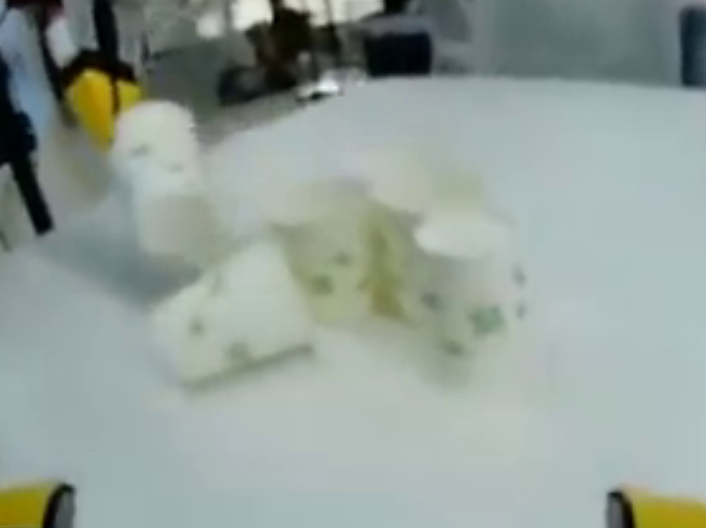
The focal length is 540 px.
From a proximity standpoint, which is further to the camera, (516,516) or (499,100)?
(499,100)

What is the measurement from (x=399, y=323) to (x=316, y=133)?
1.834 feet

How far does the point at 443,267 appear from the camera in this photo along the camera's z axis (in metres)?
0.254

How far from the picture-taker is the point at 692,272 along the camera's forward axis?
33.8 cm

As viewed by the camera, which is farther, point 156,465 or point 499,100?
point 499,100

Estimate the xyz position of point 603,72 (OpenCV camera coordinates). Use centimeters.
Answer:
(49.3, -37.3, 92.9)

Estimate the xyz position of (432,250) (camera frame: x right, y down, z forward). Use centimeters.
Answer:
(3.8, -0.7, 25.6)

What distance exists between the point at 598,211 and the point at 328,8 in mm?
5458

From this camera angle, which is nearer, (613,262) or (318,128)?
(613,262)

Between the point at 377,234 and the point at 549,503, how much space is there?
180 millimetres

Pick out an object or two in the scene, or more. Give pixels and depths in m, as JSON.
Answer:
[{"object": "tipped cup", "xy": [232, 321], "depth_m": 0.298}, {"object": "black stand", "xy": [3, 123], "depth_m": 0.645}]

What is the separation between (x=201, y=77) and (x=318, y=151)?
4.765 metres

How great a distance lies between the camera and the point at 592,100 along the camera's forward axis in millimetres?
815

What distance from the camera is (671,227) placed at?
0.400 m

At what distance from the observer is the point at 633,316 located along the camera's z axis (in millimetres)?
311

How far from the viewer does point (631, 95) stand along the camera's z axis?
32.43 inches

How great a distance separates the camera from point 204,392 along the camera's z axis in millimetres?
313

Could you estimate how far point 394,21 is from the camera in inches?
168.37
